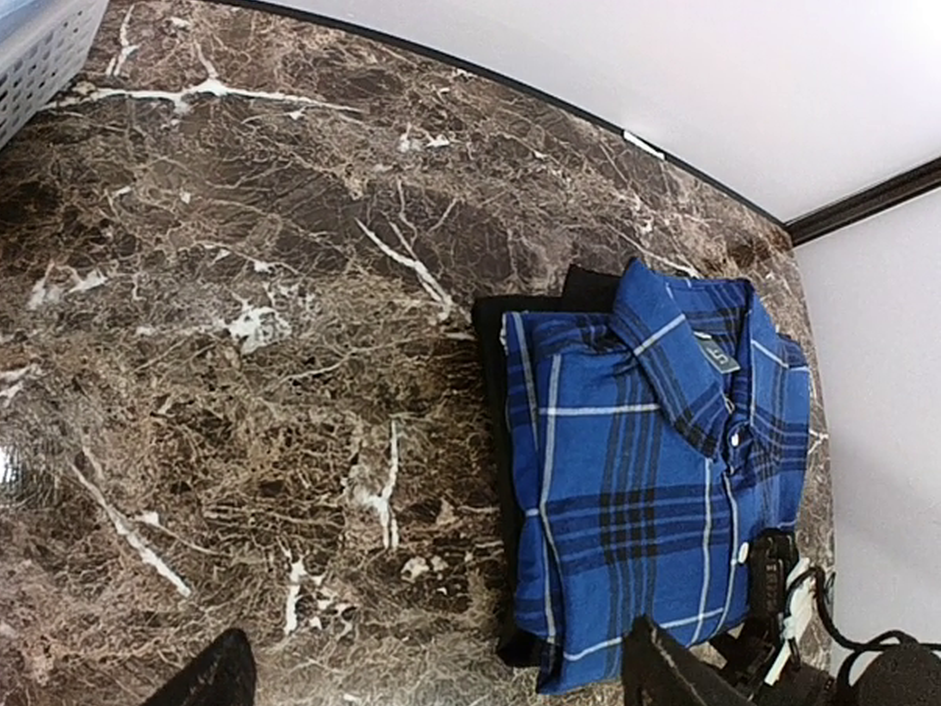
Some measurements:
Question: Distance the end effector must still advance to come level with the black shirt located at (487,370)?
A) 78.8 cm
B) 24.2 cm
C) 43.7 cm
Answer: B) 24.2 cm

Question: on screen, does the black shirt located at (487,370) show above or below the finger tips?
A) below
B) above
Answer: B) above

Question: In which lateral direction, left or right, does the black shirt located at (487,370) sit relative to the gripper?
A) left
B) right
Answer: B) right

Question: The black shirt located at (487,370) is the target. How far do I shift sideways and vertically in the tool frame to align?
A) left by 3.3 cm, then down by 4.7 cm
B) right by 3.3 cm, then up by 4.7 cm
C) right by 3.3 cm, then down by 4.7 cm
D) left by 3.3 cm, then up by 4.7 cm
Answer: C) right by 3.3 cm, then down by 4.7 cm

